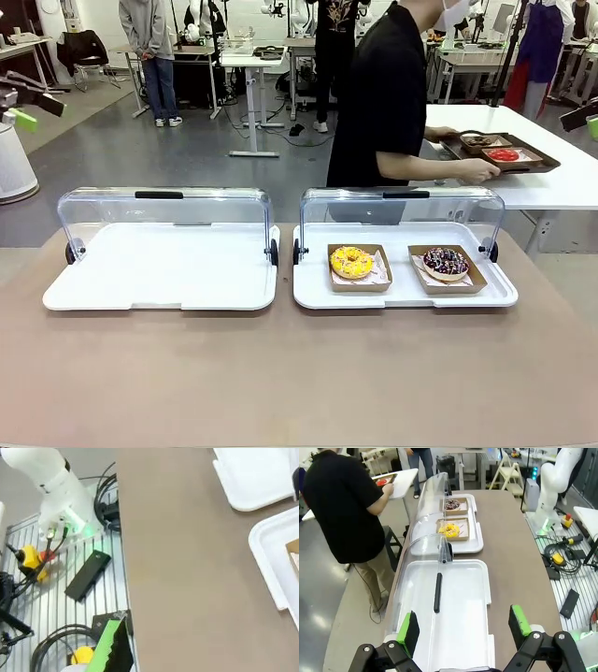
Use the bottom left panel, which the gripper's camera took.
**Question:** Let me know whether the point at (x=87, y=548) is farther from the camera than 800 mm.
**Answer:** Yes

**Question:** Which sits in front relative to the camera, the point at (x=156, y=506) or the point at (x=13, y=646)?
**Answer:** Of the point at (x=156, y=506) and the point at (x=13, y=646), the lower depth value goes to the point at (x=156, y=506).

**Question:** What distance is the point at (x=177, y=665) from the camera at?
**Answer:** The distance from the camera to the point at (x=177, y=665) comes out to 575 mm.

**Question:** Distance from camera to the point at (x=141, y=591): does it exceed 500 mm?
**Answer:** Yes

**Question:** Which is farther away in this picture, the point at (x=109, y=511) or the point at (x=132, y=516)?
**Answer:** For the point at (x=109, y=511) versus the point at (x=132, y=516), the deeper object is the point at (x=109, y=511).

